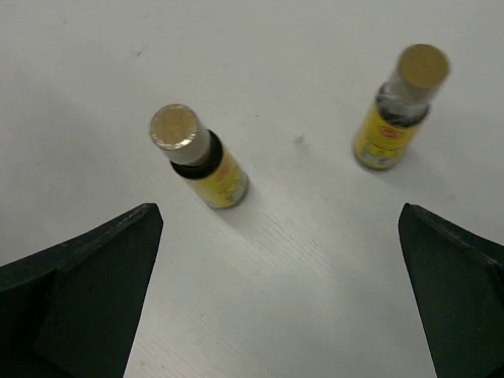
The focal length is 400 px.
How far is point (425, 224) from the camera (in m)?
0.120
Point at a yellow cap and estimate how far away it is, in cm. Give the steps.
Location: (424, 66)
Endpoints: (398, 66), (448, 66)
Span in pixels = 448 - 398 = 50 px
Real span: about 2.8 cm
Depth = focal length * real span / span in pixels = 400 * 2.8 / 50 = 22.4 cm
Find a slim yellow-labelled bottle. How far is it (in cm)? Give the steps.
Location: (399, 111)
Endpoints: (377, 92), (423, 120)
Span in pixels = sqrt((423 - 377)^2 + (120 - 92)^2) = 54 px
Real span: about 3.4 cm
Depth = focal length * real span / span in pixels = 400 * 3.4 / 54 = 25.2 cm
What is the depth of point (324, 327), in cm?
32.1
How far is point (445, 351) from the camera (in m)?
0.105
